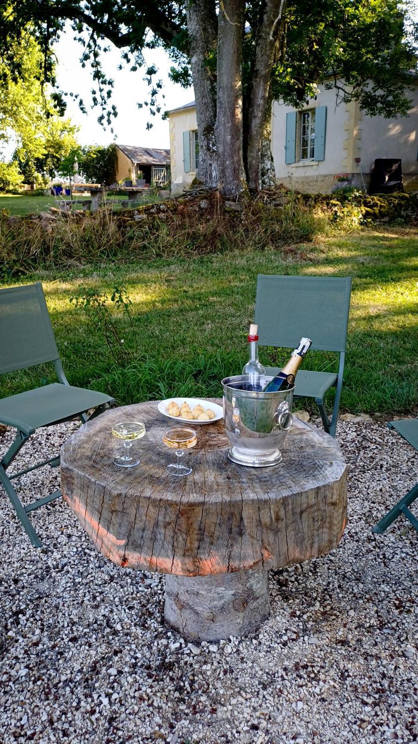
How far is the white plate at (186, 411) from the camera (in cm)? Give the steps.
Endpoints: (158, 411), (223, 411)
Physical size: about 26.3 cm
Size in pixels = 223 - 158 = 65 px
Focal length: about 540 px
Depth = focal length * physical size / size in pixels = 540 * 26.3 / 65 = 218.5 cm
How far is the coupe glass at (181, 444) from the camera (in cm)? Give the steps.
Endpoints: (178, 426), (178, 475)
Physical size: about 16.8 cm
Size in pixels = 475 - 426 = 49 px
Depth = focal length * physical size / size in pixels = 540 * 16.8 / 49 = 185.1 cm
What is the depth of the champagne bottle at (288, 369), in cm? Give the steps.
Endpoints: (308, 338), (266, 392)
Physical size: about 21.6 cm
Size in pixels = sqrt((308 - 266)^2 + (392 - 338)^2) = 68 px
Depth = focal length * physical size / size in pixels = 540 * 21.6 / 68 = 171.5 cm
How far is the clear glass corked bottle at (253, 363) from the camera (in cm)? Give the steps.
Endpoints: (251, 323), (258, 391)
Physical size: about 22.4 cm
Size in pixels = sqrt((258 - 251)^2 + (391 - 323)^2) = 68 px
Depth = focal length * physical size / size in pixels = 540 * 22.4 / 68 = 177.9 cm
